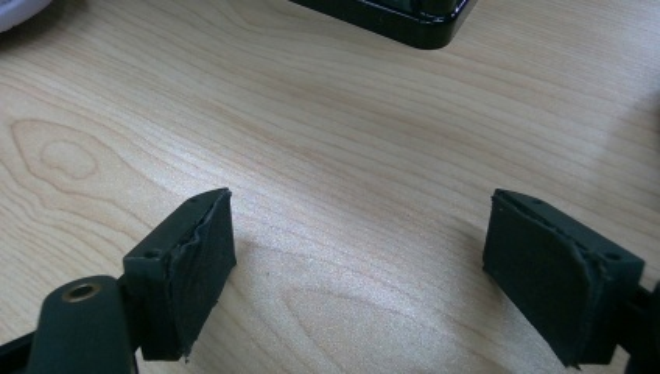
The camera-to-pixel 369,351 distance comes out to 8.9 centimeters.
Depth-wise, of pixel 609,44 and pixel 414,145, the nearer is pixel 414,145.
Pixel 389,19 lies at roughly 14.3 centimeters from the camera.
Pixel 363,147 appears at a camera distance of 12.1 centimeters.
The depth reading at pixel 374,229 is 10.6 centimeters.
